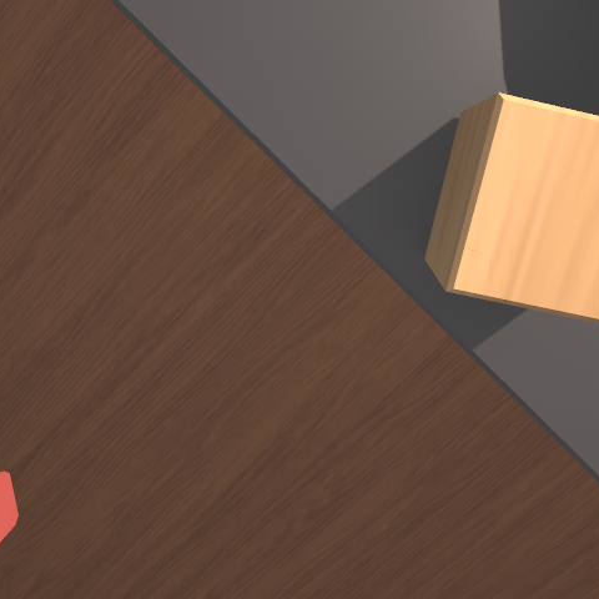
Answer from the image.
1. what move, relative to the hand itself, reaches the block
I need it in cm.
right 4.9 / up 4.6 / forward 3.0
